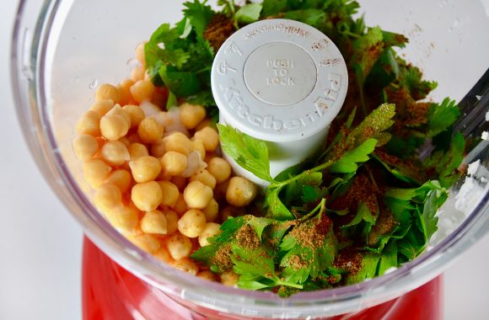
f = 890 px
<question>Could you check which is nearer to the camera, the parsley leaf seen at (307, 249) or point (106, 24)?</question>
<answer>The parsley leaf seen at (307, 249).</answer>
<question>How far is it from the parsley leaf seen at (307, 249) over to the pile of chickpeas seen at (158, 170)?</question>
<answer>6.8 centimetres.</answer>
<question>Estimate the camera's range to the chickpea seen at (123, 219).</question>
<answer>33.1 centimetres.</answer>
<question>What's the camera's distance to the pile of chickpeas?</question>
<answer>34.3 centimetres.</answer>
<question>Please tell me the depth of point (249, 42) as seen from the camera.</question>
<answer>34.0 centimetres.</answer>
